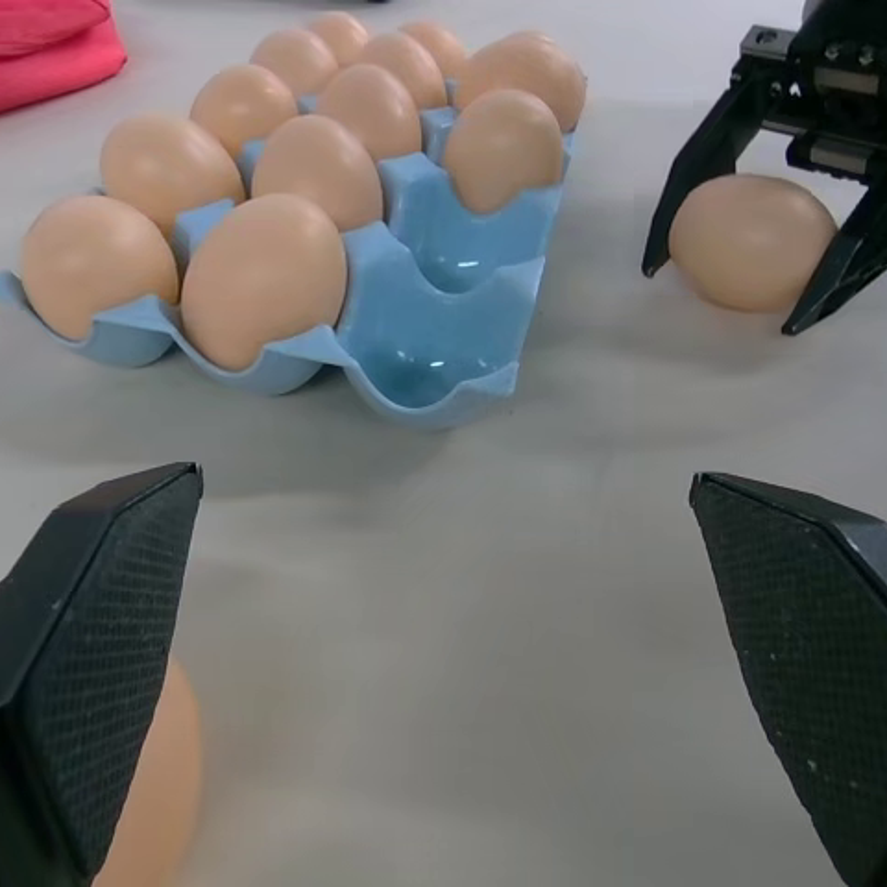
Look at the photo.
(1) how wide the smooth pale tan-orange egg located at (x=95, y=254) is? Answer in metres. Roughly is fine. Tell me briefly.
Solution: The smooth pale tan-orange egg located at (x=95, y=254): about 0.04 m.
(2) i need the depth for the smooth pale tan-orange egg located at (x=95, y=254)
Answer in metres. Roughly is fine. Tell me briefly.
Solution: Its depth is about 0.17 m.
